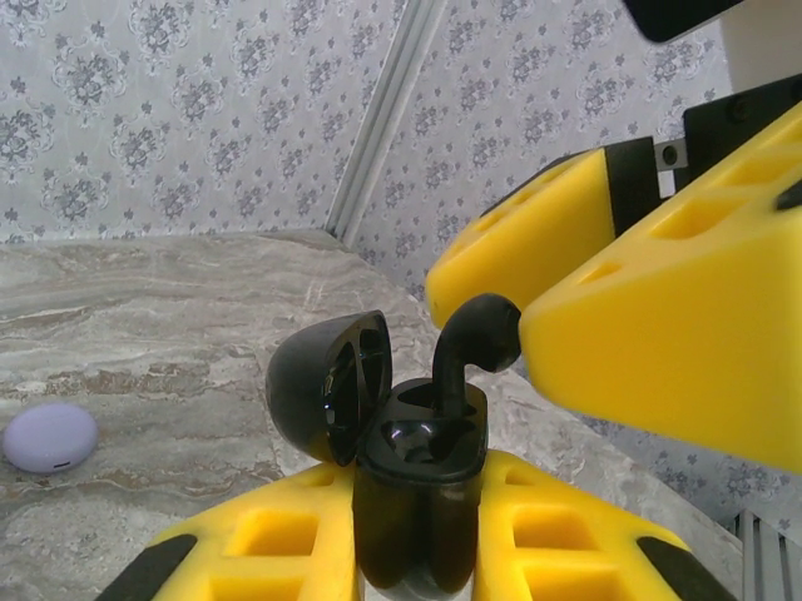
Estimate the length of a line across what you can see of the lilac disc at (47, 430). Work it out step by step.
Physical size ≈ 4.7 cm
Edges: (46, 474), (49, 403)
Apparent size = sqrt((49 - 46)^2 + (474 - 403)^2) = 71 px
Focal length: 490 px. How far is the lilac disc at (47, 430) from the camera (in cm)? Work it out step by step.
Depth = focal length * physical size / apparent size = 490 * 4.7 / 71 = 32.4 cm
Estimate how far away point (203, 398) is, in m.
0.407
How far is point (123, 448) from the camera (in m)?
0.339
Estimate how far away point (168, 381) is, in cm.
40.7
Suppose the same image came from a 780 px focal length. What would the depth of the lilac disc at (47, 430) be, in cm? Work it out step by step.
Depth = focal length * physical size / apparent size = 780 * 4.7 / 71 = 51.6 cm
